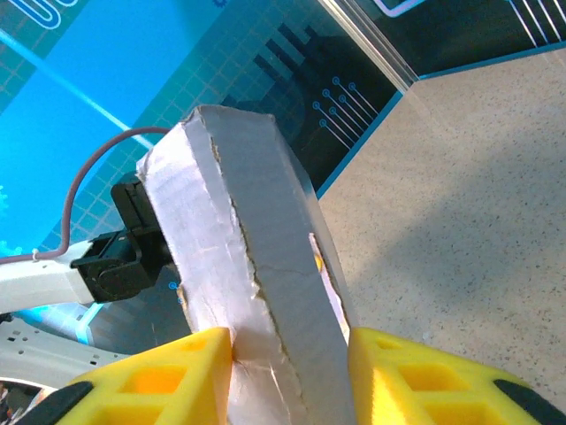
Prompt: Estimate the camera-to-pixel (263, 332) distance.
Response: 9.1 centimeters

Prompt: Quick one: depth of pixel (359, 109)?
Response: 83.4 centimeters

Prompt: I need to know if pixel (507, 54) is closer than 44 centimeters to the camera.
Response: No

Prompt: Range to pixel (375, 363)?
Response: 6.9 centimeters

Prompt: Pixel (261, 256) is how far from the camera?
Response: 9.4 centimeters

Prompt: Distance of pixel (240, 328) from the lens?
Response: 9.4 centimeters

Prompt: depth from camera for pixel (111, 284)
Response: 37.9 centimeters

